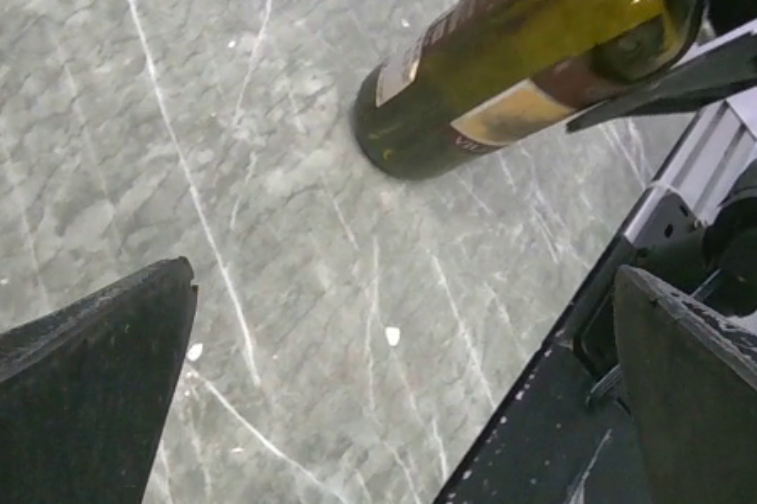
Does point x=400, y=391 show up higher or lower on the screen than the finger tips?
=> Lower
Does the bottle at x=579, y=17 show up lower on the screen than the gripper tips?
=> No
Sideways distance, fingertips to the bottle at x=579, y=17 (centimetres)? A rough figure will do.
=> 6 cm right
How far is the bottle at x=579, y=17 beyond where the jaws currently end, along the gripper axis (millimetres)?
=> About 150 mm
